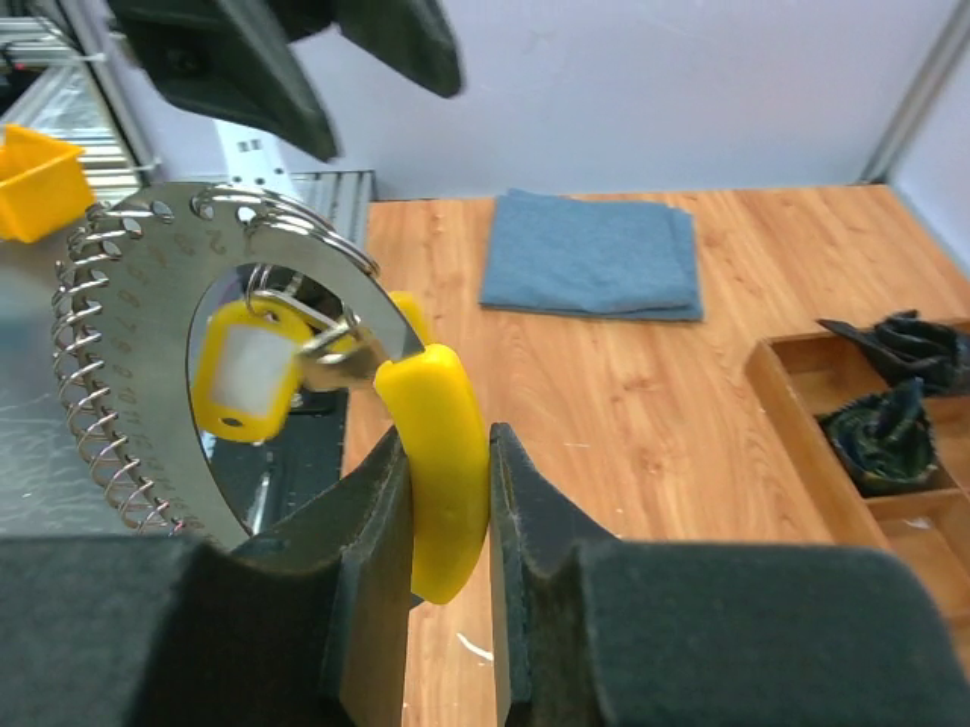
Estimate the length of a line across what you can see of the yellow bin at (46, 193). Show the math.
Actual size ≈ 12.2 cm
Edge pixels: (47, 137), (47, 234)
Apparent size = 234 − 137 = 97 px
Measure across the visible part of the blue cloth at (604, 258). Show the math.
Actual size ≈ 23.6 cm
Edge pixels: (490, 248), (696, 266)
Apparent size = √((696 − 490)² + (266 − 248)²) = 207 px
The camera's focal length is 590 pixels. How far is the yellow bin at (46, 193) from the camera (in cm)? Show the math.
Distance from the camera = focal length × actual size / apparent size = 590 × 12.2 / 97 = 74.2 cm
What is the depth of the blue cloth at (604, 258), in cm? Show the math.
Distance from the camera = focal length × actual size / apparent size = 590 × 23.6 / 207 = 67.3 cm
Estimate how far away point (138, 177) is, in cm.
77.5
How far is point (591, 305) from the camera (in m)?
0.633
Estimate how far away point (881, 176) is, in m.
0.839
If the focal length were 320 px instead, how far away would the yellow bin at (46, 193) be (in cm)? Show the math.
Distance from the camera = focal length × actual size / apparent size = 320 × 12.2 / 97 = 40.2 cm
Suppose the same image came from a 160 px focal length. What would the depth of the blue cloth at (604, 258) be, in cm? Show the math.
Distance from the camera = focal length × actual size / apparent size = 160 × 23.6 / 207 = 18.2 cm
